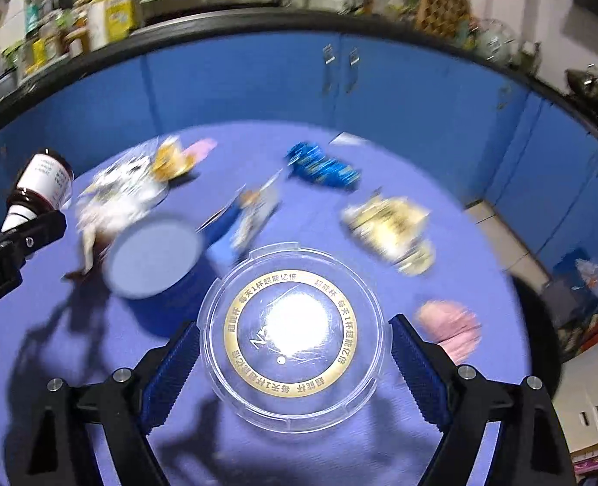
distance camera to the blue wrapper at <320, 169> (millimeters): 273
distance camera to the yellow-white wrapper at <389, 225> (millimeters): 228
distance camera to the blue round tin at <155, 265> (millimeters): 149
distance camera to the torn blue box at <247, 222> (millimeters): 215
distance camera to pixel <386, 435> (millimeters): 128
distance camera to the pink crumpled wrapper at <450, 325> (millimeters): 166
